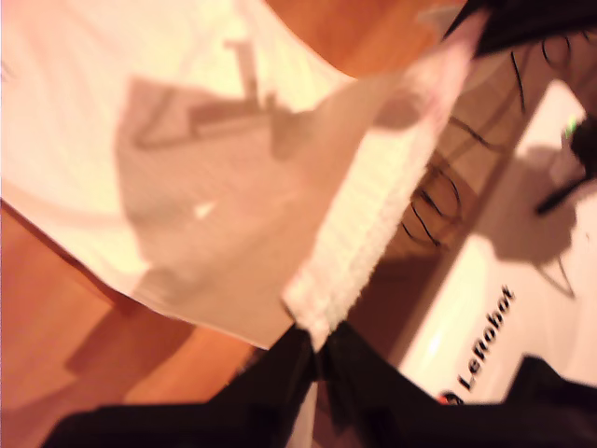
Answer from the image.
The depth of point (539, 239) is 0.483 meters.
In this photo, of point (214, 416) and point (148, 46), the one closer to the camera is point (214, 416).
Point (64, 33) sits 0.284 meters from the camera.
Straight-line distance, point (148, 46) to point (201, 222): 0.134 meters.
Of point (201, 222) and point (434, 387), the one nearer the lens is point (201, 222).
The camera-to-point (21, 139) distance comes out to 0.271 meters.
